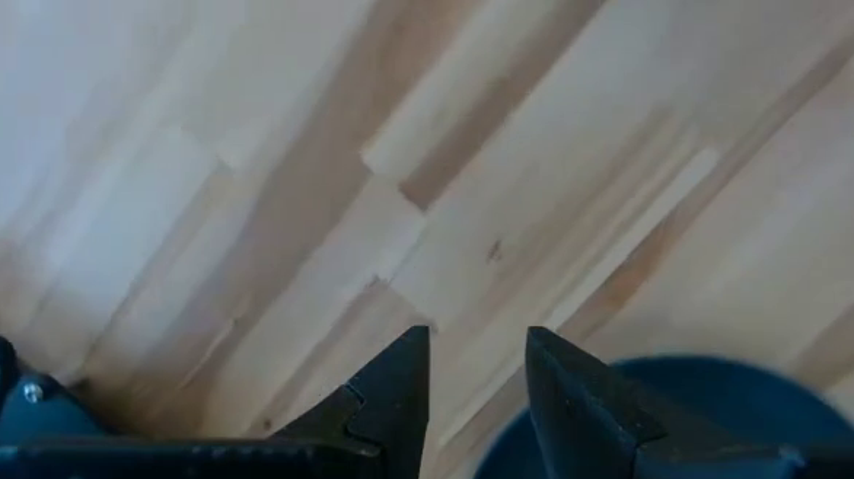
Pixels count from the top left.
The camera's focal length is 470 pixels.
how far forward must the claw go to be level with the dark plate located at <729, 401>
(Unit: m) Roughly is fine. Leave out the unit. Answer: 0.09
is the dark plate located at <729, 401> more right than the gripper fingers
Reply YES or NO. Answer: YES
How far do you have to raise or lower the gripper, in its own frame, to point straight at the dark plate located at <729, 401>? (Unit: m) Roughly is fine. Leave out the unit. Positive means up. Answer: -0.08
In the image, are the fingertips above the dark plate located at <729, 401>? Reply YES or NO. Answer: YES
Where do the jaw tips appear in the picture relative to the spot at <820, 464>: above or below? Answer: above
